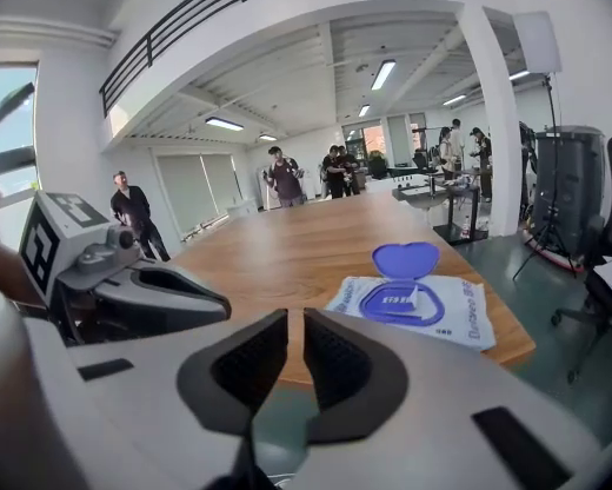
(1) what's the real distance the surface at column 319, row 206 to the surface at column 333, row 159
Give it in feet. Digits only.
Solution: 9.2
(2) For the surface at column 233, row 270 and the surface at column 384, row 94, whose distance to the camera is larger?
Solution: surface at column 384, row 94
(3) Could you figure out which of the surface at column 140, row 160 and the surface at column 448, row 236 is farther away?
Solution: surface at column 140, row 160
(4) The surface at column 374, row 222 is how far from the surface at column 384, row 94? Give it in feet. Digits only.
Solution: 16.5
(5) Work out whether the surface at column 374, row 222 or the surface at column 319, row 206 is the more distant one.
Solution: surface at column 319, row 206
(6) Give me the direct distance from the surface at column 233, row 270 to the surface at column 448, row 236. Give it in feet. Digits only.
Solution: 7.1
(7) Give the depth of the surface at column 333, row 159 relative to the camera. Give it in feet. Digits only.
Solution: 10.8
